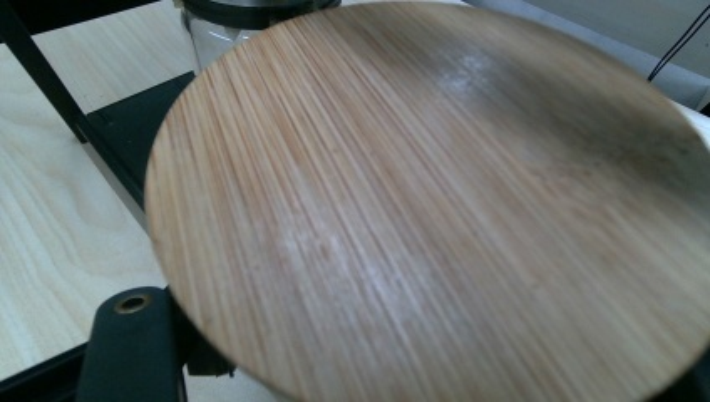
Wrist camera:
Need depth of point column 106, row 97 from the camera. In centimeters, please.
about 23.3 centimeters

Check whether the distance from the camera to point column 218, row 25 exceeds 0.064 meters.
yes

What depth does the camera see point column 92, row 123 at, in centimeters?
about 20.0 centimeters

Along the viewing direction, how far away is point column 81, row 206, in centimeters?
about 18.1 centimeters

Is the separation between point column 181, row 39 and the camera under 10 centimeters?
no

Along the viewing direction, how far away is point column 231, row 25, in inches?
about 4.4 inches

